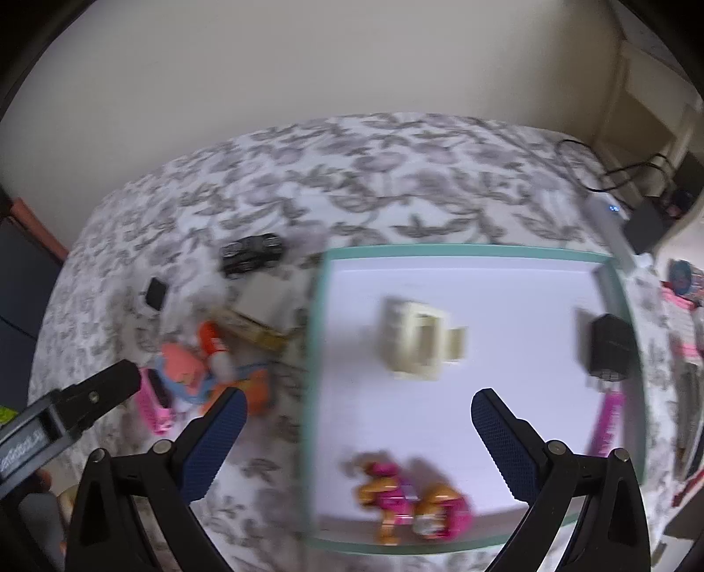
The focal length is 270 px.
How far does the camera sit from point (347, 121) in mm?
370

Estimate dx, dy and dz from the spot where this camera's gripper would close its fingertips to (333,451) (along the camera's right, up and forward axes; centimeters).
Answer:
(-1.8, -6.9, 5.3)

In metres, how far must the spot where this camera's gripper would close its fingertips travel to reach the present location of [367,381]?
0.074

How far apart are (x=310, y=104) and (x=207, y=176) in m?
0.220

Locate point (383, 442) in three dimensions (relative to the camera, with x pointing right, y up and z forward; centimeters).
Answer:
(1.9, -9.6, 18.1)

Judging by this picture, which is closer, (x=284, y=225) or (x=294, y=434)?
(x=294, y=434)

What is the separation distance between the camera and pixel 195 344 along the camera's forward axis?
0.238 m

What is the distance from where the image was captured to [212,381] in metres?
0.200

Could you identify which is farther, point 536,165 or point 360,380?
point 536,165

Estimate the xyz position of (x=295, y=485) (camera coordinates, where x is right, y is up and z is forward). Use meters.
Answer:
(-0.048, -0.137, 0.175)

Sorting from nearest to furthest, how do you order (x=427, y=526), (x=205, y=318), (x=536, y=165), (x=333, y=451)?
1. (x=427, y=526)
2. (x=333, y=451)
3. (x=205, y=318)
4. (x=536, y=165)

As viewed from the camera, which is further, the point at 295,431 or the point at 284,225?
the point at 284,225

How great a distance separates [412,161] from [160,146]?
575 millimetres

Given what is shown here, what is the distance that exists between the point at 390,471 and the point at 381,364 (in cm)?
8.1

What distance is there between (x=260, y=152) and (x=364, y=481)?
459 millimetres

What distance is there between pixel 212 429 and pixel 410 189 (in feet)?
0.951

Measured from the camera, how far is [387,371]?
20.3cm

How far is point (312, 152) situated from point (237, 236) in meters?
0.168

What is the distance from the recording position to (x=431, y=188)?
0.277 meters

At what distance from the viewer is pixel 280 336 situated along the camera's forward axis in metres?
0.214

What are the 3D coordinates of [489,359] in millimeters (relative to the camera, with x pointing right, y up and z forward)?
(104, -39, 193)

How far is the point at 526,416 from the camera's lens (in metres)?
0.170

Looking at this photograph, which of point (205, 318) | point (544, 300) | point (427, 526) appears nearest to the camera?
point (427, 526)

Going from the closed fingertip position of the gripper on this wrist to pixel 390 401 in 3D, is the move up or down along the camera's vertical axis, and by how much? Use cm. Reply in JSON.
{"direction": "down", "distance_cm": 3.1}

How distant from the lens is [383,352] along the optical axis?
0.685 feet

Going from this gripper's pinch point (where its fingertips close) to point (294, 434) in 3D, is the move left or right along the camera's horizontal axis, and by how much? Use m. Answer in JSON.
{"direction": "left", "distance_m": 0.050}

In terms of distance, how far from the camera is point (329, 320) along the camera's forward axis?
0.741ft
